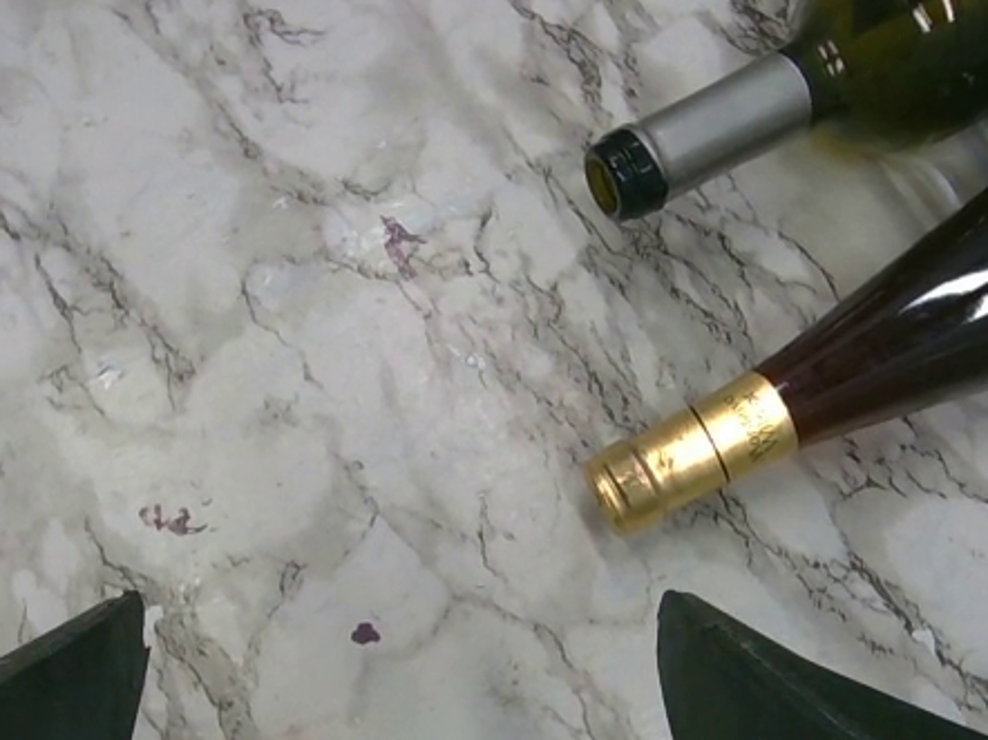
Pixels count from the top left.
Operator: Fingertips to the bottle @ (904,50), what's the distance, in cm? Roughly is fine.
Robot: About 25 cm.
